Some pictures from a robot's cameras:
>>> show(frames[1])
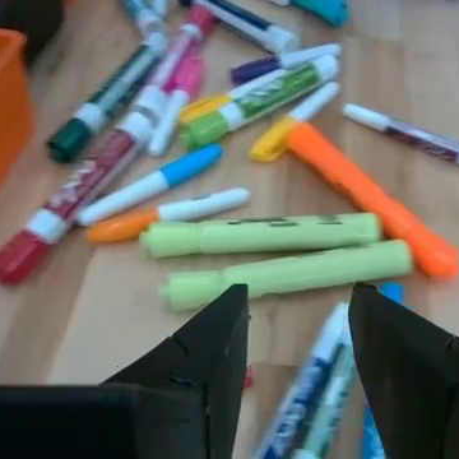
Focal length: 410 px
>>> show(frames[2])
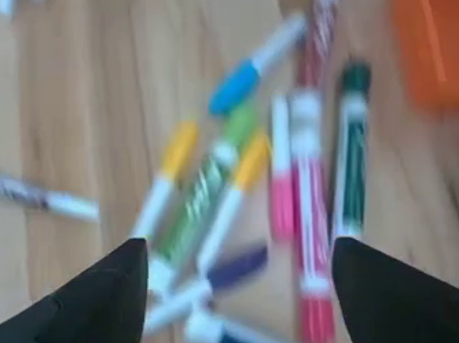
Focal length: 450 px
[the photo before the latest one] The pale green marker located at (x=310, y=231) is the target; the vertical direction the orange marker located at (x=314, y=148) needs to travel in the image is down.
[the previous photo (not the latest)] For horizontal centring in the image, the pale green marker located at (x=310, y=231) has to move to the left.
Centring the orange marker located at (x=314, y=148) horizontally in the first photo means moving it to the left.
